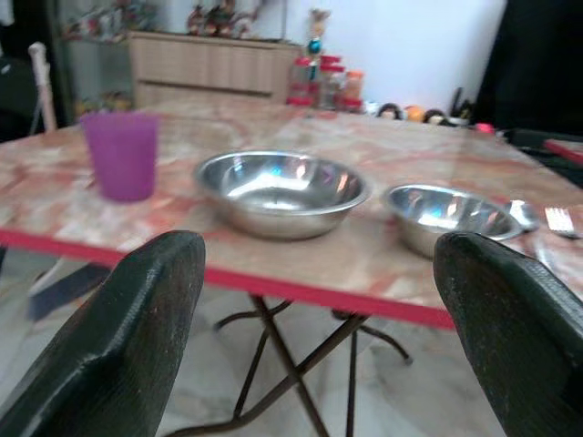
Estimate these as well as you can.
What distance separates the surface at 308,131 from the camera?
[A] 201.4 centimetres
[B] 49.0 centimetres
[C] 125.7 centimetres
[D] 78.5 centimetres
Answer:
[D] 78.5 centimetres
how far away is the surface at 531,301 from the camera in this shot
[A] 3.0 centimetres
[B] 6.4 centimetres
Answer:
[B] 6.4 centimetres
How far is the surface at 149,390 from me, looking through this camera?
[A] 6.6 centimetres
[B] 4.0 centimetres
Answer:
[A] 6.6 centimetres
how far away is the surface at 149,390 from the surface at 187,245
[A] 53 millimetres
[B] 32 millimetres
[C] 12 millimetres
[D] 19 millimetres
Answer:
[B] 32 millimetres
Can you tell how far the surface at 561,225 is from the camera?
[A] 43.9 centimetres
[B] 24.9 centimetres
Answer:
[A] 43.9 centimetres
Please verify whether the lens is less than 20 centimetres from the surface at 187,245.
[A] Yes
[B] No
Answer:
[A] Yes
